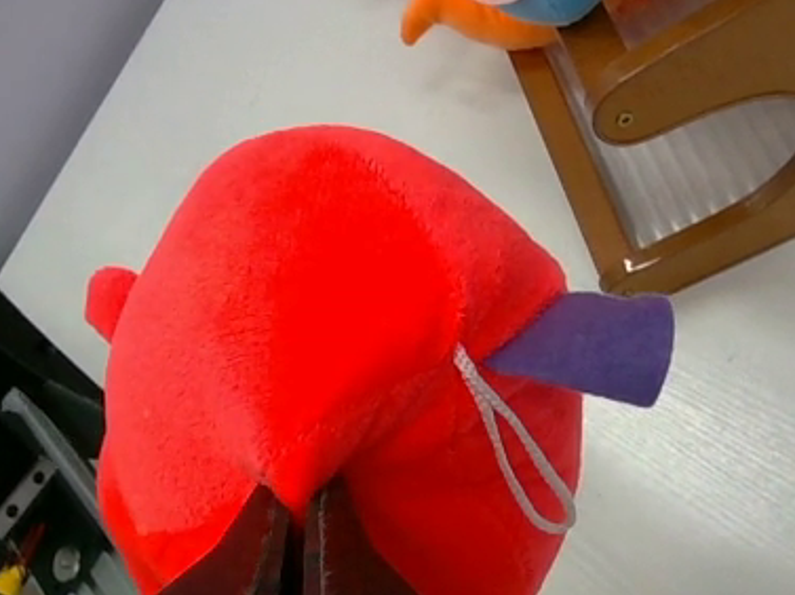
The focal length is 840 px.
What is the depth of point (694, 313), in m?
0.425
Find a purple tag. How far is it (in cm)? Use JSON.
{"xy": [606, 344], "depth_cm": 14.7}
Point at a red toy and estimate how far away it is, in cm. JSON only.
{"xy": [304, 321], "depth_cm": 14.2}
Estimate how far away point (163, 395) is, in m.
0.154
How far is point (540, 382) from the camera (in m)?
0.155
